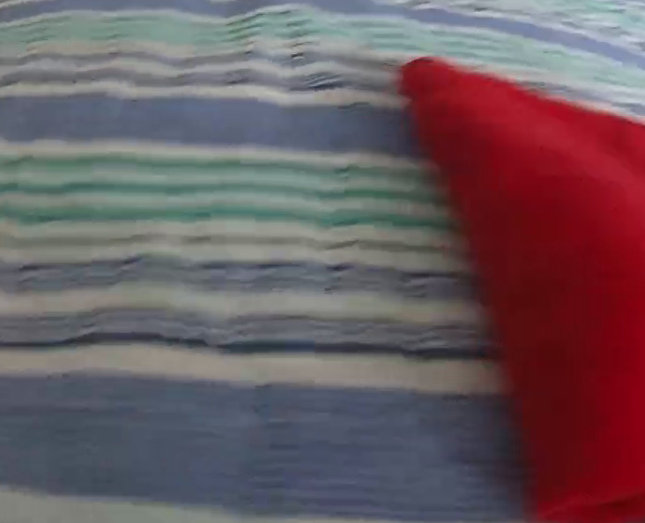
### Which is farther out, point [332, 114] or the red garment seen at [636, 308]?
point [332, 114]

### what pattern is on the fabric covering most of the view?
It has stripes of varying widths in blue, green, off-white and grey.

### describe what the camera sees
A striped cloth in blue, green and off-white fills most of the view, with some small wrinkles in it. A plain red, soft-looking fabric item lies over it on the right and runs out of frame. The image is a bit blurry and no gripper is visible.

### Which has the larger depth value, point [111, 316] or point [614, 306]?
point [111, 316]

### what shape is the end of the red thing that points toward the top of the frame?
It narrows to a blunt, rounded corner.

